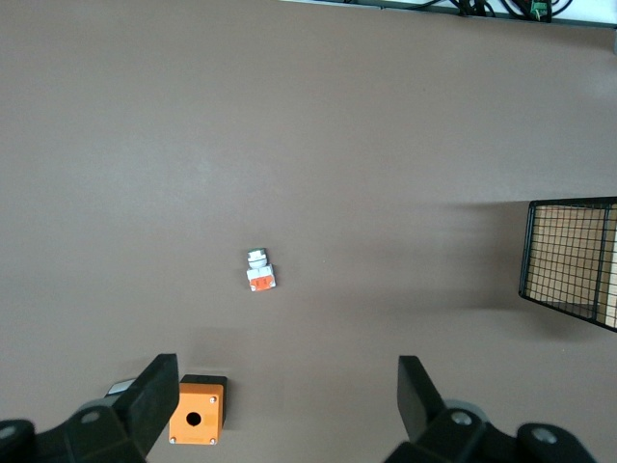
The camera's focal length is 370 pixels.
**Quick one: depth of the spot at pixel (301, 274)?
1: 1306 millimeters
2: 600 millimeters**
2

**Distance of the spot at pixel (338, 441) relative to the spot at pixel (301, 274)?
1: 179 millimeters
2: 466 millimeters
3: 289 millimeters
4: 751 millimeters**
3

**In this picture, how far from the camera is the spot at pixel (93, 141)?
1: 576 millimeters
2: 1076 millimeters
3: 2010 millimeters**
1

**Compute the depth of the spot at pixel (317, 26) in camera coordinates.
1: 293 millimeters
2: 576 millimeters**
2

**What's the distance from my viewpoint to the spot at pixel (590, 55)?
1: 306 millimeters
2: 591 millimeters**
2

